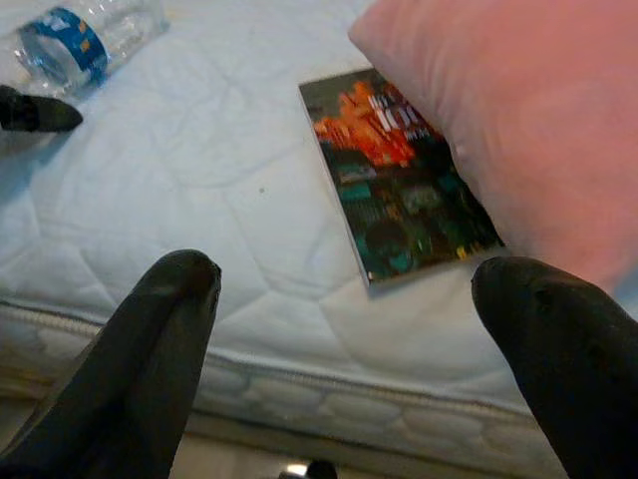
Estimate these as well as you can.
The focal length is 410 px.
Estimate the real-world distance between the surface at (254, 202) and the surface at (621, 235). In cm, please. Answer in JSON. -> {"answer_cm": 23.1}
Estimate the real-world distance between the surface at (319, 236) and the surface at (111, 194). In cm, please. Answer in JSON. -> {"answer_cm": 17.7}
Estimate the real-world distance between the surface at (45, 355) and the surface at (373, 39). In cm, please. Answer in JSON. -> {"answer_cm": 42.2}
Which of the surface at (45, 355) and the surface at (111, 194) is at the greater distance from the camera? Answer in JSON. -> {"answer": "surface at (45, 355)"}
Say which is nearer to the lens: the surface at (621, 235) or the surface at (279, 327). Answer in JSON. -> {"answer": "surface at (621, 235)"}
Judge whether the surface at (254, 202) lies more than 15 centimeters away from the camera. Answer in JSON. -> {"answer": true}
